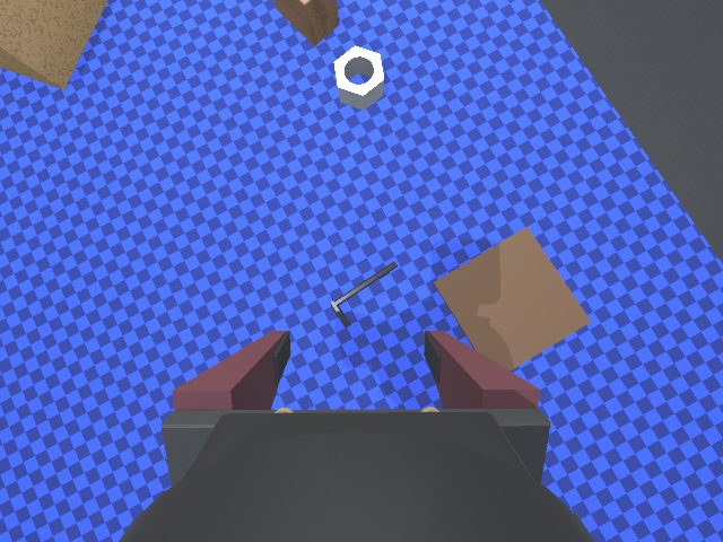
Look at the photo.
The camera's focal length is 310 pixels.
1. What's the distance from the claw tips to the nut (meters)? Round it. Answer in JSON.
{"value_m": 0.20}
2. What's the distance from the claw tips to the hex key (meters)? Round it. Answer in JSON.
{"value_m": 0.08}
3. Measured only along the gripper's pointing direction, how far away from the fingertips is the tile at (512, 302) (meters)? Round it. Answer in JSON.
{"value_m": 0.07}
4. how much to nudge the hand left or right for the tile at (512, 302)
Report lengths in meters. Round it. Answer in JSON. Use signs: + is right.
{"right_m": 0.10}
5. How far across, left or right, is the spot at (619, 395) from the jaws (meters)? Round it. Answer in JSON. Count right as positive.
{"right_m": 0.17}
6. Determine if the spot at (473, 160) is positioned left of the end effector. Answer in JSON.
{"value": false}
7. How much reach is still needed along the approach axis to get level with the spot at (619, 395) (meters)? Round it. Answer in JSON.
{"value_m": 0.05}
